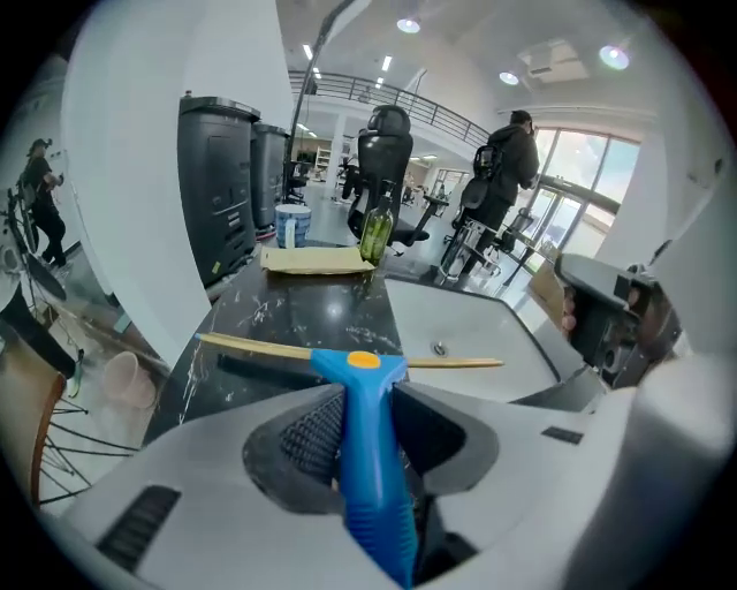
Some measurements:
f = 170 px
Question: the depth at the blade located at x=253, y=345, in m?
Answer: About 0.151 meters.

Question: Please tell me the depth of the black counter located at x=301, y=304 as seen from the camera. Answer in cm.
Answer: Roughly 26.0 centimeters.

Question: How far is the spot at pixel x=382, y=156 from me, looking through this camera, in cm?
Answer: About 82.9 centimeters from the camera.

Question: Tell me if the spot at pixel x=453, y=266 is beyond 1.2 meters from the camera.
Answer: No

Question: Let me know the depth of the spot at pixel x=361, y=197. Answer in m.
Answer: 1.085 meters or so.

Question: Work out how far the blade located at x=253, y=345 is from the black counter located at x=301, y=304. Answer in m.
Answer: ~0.115 meters

